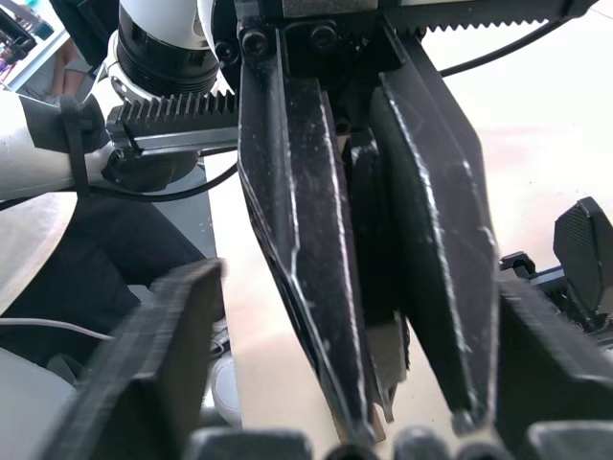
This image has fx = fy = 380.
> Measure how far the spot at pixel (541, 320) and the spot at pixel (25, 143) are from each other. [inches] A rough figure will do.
The distance is about 11 in.
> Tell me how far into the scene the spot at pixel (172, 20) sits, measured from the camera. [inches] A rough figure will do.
Depth: 7 in.
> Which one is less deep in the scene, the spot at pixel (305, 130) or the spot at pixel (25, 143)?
The spot at pixel (305, 130) is nearer.
